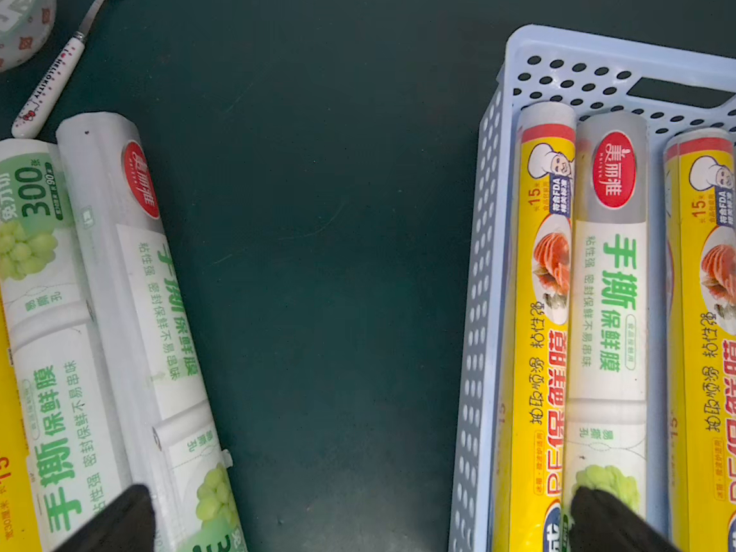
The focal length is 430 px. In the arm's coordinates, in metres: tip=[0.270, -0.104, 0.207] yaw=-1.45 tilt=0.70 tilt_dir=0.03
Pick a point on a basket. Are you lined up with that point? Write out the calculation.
Basket: pixel (690, 91)
Going straight down, the gripper lands at: (350, 428)
Error right in the image ≈ 0.224 m
Error up in the image ≈ 0.203 m
Image right, in the arm's axes = (cos(yaw), sin(yaw)) = (cos(-1.45), sin(-1.45)) = (0.121, -0.993)
Image up, in the arm's axes = (-sin(yaw), cos(yaw)) = (0.993, 0.121)
Move = error right × image right + error up × image up = 0.224 × (0.121, -0.993) + 0.203 × (0.993, 0.121) = (0.229, -0.198) m
New position = tip + move = (0.270, -0.104) + (0.229, -0.198) = (0.499, -0.302) m
Distance to move = √(0.229² + (-0.198)²) = 0.303 m
Lined up (within 0.02 m)? 0.303 ≥ 0.02, so no
